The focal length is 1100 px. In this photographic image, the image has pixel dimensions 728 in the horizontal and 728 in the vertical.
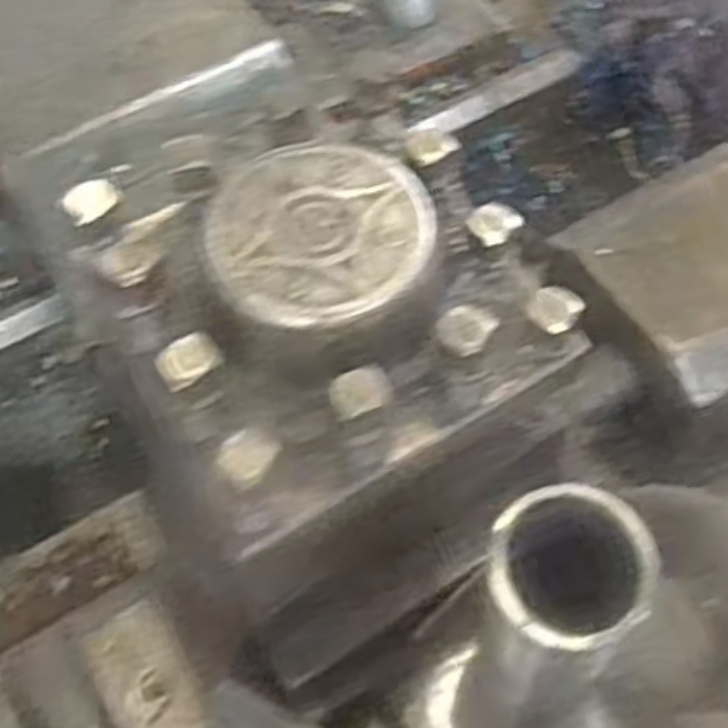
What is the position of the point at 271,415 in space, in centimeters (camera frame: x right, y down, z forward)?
(-3.3, 1.7, 40.6)

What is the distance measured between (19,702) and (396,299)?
0.948ft

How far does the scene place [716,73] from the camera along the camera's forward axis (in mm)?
722

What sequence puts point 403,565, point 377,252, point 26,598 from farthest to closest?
point 26,598 → point 403,565 → point 377,252

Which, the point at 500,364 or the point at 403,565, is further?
the point at 403,565

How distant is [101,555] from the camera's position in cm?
59.3

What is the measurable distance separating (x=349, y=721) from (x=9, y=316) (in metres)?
0.314

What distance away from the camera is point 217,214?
407 mm

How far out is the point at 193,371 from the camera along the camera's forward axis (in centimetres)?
38.2

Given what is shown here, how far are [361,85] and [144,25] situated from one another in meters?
0.281

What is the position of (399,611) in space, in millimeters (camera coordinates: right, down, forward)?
(16, 101, 482)

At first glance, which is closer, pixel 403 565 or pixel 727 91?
pixel 403 565

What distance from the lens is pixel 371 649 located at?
0.488 meters

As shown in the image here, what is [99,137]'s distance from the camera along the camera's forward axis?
63.7 cm

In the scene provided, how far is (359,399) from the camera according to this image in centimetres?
37.7

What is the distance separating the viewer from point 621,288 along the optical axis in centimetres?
52.7

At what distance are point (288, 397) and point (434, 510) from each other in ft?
0.333

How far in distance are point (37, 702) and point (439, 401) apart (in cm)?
26.2

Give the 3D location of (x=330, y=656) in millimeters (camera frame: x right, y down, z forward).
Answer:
(-13, 118, 483)

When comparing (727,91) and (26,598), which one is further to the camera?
(727,91)

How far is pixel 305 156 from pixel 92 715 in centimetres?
28.8

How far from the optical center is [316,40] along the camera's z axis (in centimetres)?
74.9

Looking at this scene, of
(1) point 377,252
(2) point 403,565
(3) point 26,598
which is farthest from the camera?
(3) point 26,598
